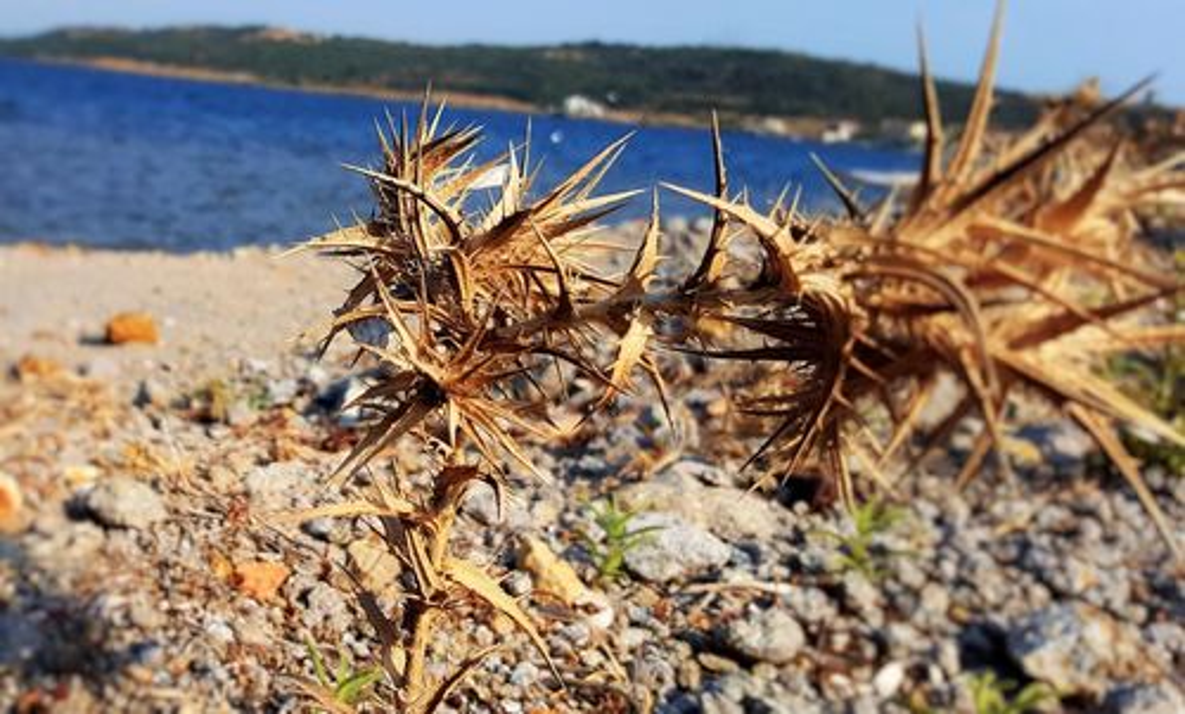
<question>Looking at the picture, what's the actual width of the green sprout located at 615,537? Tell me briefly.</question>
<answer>Around 4.2 cm, I'd say.</answer>
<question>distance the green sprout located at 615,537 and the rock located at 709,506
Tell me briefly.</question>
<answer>It comes to 7.7 cm.</answer>
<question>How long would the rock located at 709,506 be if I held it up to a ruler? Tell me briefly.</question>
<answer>Looks like 9.6 cm.</answer>
